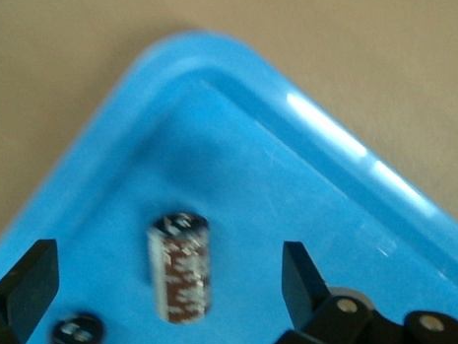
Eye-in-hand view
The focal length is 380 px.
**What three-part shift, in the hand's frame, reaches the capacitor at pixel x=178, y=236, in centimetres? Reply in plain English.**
0.3 centimeters to the right, 0.4 centimeters up and 1.9 centimeters forward in the hand's frame.

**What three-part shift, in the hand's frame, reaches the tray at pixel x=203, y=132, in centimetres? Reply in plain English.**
1.5 centimeters to the right, 5.2 centimeters up and 3.6 centimeters forward in the hand's frame.

